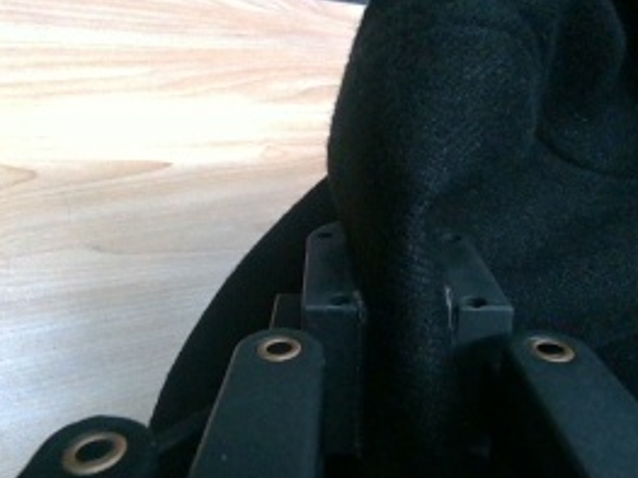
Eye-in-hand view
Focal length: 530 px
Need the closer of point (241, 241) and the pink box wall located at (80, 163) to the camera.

pink box wall not visible

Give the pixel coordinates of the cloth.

(403, 323)

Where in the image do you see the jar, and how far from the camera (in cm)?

not found

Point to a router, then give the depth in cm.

not in this picture

